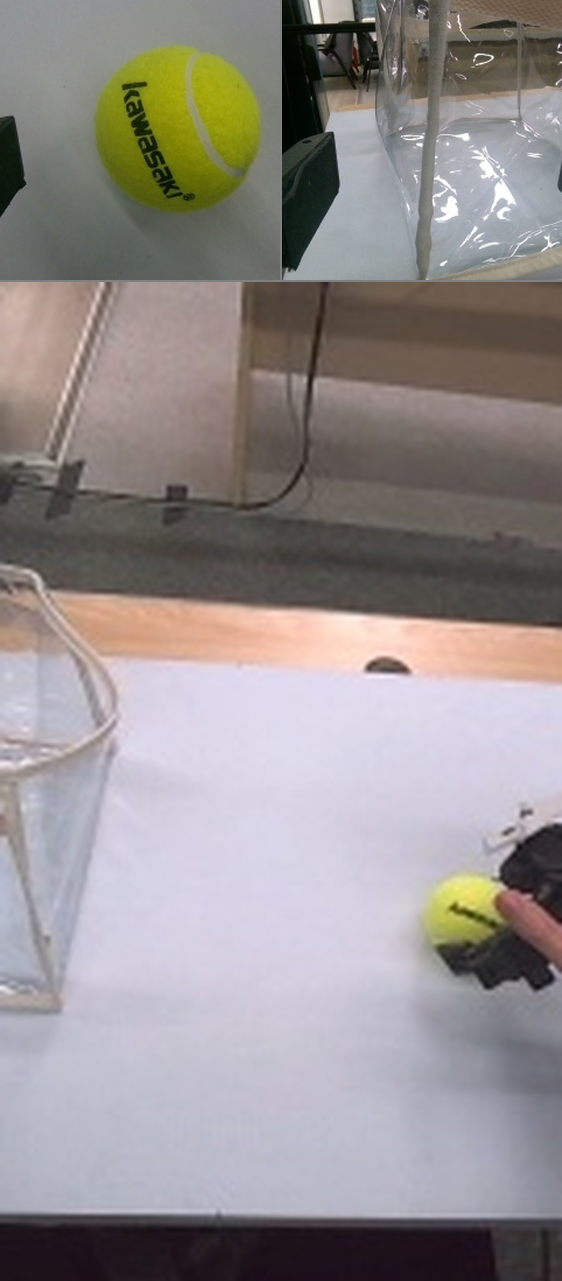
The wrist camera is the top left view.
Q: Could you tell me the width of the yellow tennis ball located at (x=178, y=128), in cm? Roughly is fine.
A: 6cm.
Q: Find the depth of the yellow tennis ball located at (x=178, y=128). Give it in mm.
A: 82mm.
